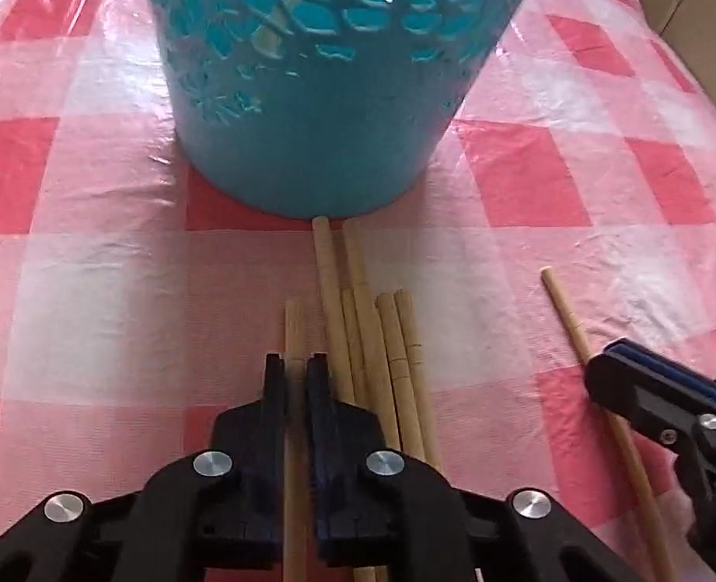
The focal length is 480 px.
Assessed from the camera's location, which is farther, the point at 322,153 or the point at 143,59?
the point at 143,59

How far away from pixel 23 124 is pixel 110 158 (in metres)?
0.05

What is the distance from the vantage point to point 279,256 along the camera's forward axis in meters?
0.15

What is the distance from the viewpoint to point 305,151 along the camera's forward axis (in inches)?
5.00

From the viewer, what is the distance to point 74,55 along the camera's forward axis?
17.0cm

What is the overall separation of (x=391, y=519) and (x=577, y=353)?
0.380 feet

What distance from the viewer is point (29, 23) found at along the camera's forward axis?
0.563ft

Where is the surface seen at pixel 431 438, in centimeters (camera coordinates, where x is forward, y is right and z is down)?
(13.5, 2.2, 4.3)

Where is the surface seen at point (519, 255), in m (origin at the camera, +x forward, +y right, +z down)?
(0.175, 0.062, -0.013)

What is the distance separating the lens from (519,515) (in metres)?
0.07

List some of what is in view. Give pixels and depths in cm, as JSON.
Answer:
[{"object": "blue basket", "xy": [330, 15], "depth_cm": 8.5}]

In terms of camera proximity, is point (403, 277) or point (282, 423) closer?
point (282, 423)

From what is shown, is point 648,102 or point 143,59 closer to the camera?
point 143,59

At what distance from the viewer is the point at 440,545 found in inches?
2.42

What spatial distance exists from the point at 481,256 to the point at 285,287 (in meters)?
0.07

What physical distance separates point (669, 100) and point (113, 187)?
0.34 m

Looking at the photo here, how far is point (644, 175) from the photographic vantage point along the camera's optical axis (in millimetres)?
218

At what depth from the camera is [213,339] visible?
13.4 centimetres
